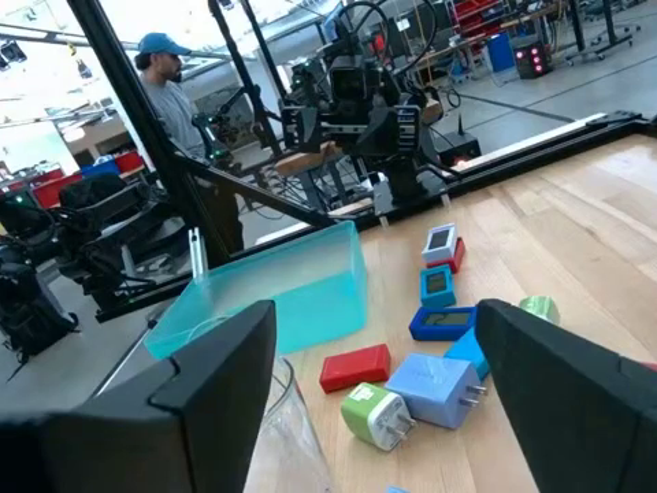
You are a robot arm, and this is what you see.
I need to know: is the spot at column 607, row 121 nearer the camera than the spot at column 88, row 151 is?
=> yes
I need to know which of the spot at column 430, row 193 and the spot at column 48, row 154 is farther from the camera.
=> The spot at column 48, row 154 is the more distant one.
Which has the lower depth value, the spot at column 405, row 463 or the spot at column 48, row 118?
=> I'd say the spot at column 405, row 463.
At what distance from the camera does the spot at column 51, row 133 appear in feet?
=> The spot at column 51, row 133 sits about 13.9 feet away.
